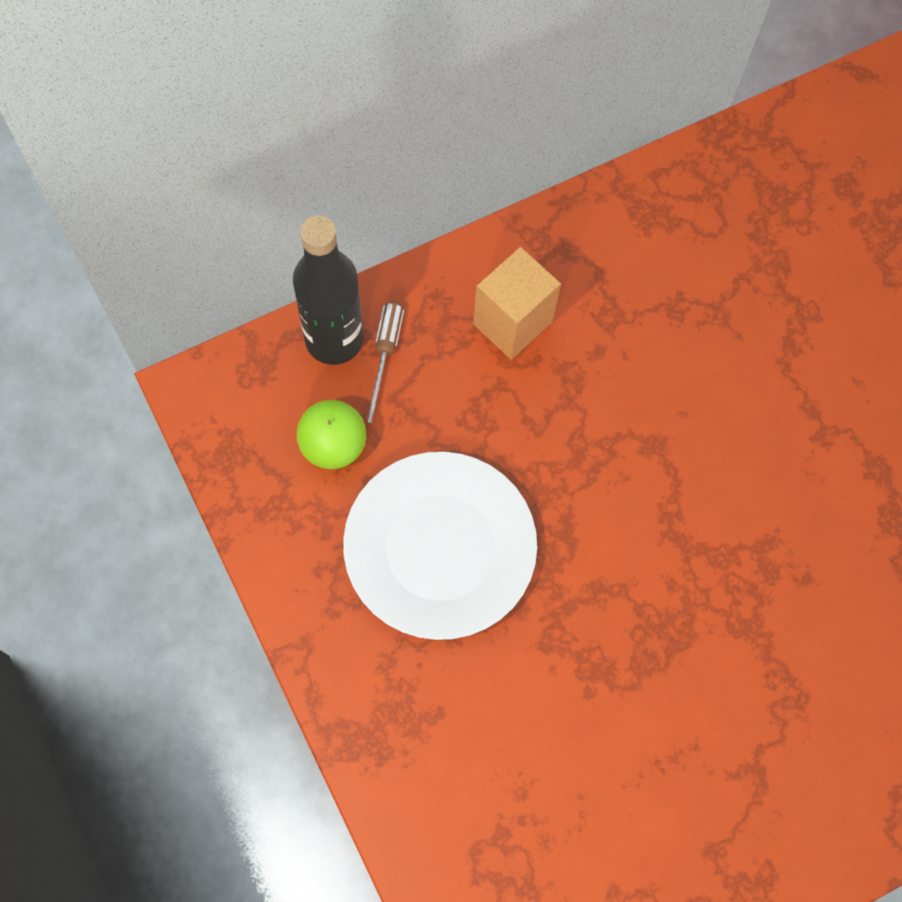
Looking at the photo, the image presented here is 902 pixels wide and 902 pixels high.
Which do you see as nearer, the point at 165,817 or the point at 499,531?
the point at 499,531

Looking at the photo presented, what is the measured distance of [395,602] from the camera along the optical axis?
1.30 m

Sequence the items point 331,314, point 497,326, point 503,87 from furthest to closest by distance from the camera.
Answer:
point 503,87
point 497,326
point 331,314

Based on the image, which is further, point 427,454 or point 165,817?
point 165,817

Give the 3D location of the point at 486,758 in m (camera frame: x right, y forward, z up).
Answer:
(0.033, 1.267, -0.284)

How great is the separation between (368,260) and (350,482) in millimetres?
945

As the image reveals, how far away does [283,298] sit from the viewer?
2.21m

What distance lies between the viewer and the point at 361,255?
7.225ft

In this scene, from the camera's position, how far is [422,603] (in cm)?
130.5

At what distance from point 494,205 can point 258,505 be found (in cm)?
107.2

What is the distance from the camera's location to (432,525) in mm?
1333

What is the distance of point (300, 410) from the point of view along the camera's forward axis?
137.2 centimetres

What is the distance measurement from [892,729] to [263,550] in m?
0.62

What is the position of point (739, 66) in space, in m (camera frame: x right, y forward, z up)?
(0.472, 2.245, 0.630)

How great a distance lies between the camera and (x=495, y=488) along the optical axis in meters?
1.33

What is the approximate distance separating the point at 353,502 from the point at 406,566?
83 mm

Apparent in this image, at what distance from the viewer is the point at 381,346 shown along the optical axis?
137.5cm
